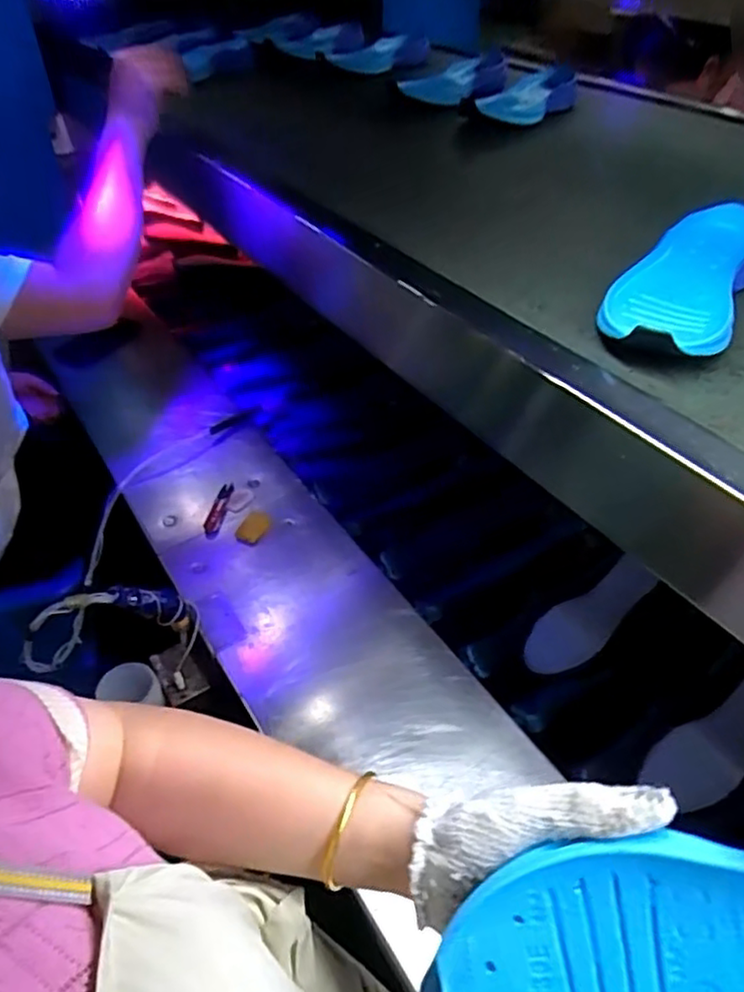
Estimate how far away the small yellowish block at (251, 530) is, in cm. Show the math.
Endpoints: (265, 512), (242, 543)
Actual size ≈ 5.6 cm
Size in the image = sqrt((265 - 242)^2 + (543 - 512)^2) = 39 px
Focal length ≈ 650 px
Distance from the camera = focal length * actual size / size in the image = 650 * 5.6 / 39 = 93.3 cm
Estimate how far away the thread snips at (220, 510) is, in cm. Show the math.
Endpoints: (231, 483), (207, 537)
Actual size ≈ 8.9 cm
Size in the image = sqrt((231 - 207)^2 + (537 - 483)^2) = 59 px
Distance from the camera = focal length * actual size / size in the image = 650 * 8.9 / 59 = 98.1 cm
